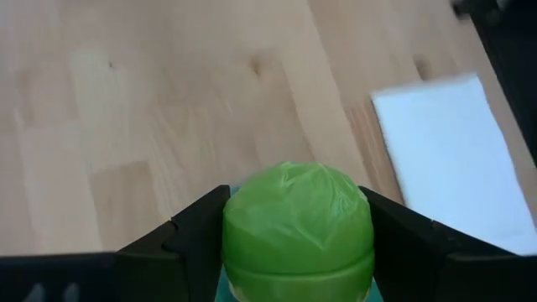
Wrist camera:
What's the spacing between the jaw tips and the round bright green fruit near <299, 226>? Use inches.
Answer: 1.6 in
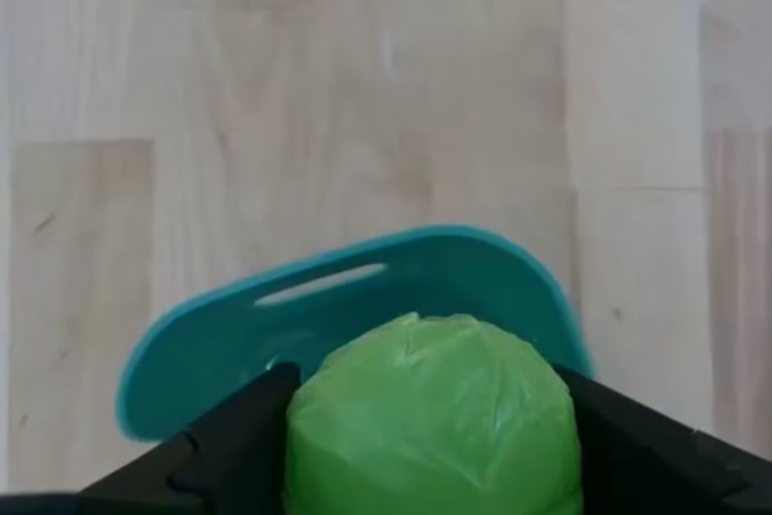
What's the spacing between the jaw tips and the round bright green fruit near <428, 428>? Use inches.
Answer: 1.5 in
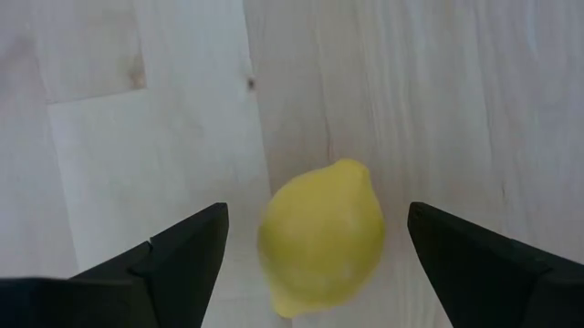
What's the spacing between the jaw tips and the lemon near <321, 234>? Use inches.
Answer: 0.8 in
